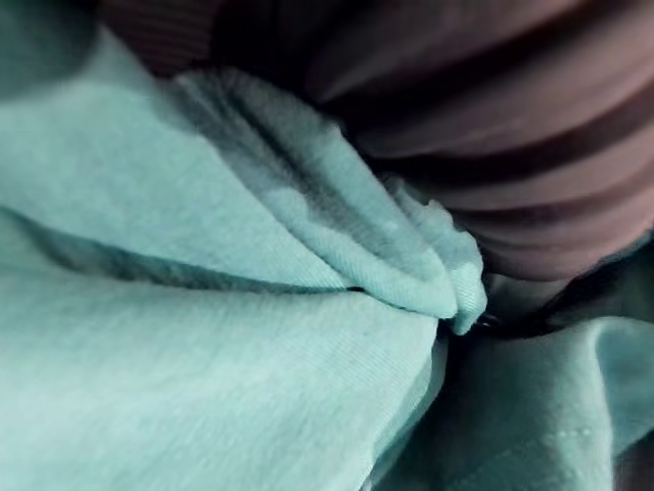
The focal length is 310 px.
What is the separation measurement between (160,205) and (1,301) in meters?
0.03

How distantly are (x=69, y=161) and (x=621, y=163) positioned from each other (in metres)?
0.11

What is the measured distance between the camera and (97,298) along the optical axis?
5.9 centimetres

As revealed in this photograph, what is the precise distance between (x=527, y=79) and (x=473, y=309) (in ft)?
0.16

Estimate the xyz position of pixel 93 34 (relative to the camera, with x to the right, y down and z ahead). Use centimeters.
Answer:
(-5.0, -4.5, 6.3)

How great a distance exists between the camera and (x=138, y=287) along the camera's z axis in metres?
0.07

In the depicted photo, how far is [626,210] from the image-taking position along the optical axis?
0.07 meters

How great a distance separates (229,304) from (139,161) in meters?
0.04

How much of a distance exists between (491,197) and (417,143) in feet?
0.07

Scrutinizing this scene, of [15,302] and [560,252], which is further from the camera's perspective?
[560,252]

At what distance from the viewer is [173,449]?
0.06 m

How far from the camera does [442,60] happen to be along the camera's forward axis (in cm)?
6.1

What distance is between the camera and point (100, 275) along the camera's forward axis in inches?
2.55

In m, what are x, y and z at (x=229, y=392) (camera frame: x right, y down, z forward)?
(-0.023, 0.030, 0.067)

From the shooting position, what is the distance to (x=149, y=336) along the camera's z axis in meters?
0.06

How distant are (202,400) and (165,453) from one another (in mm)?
11

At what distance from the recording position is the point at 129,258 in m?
0.07

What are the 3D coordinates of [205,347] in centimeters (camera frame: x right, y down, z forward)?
(-2.7, 1.9, 6.5)

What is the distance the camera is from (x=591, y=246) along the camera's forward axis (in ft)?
0.24
